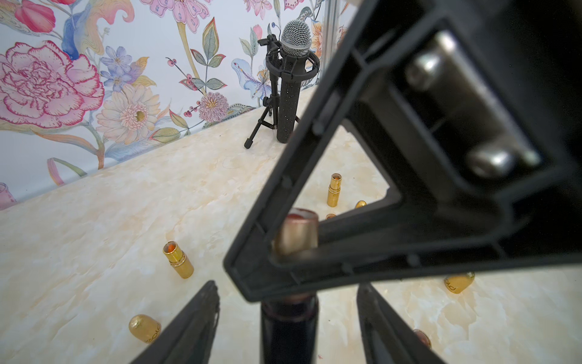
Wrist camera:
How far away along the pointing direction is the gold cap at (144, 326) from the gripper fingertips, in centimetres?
6.2cm.
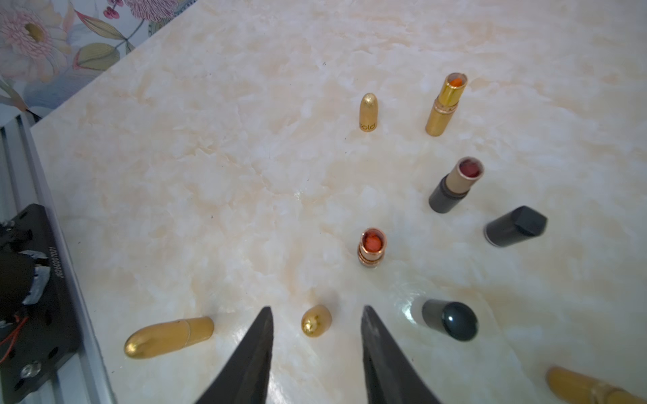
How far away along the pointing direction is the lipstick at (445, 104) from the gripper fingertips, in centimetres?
14.3cm.
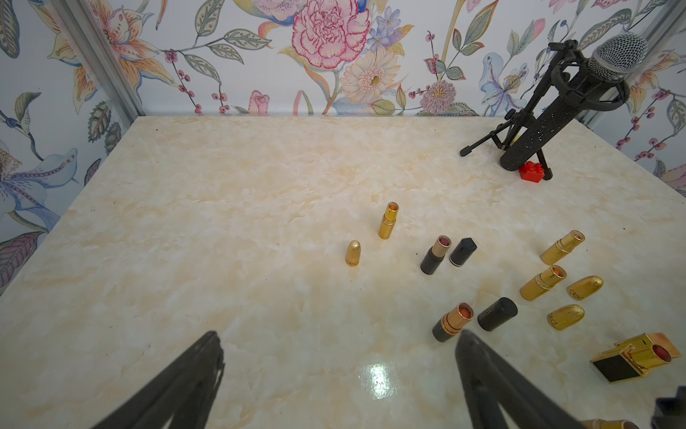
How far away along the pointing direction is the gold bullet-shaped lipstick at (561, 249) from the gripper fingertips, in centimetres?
21.4cm.
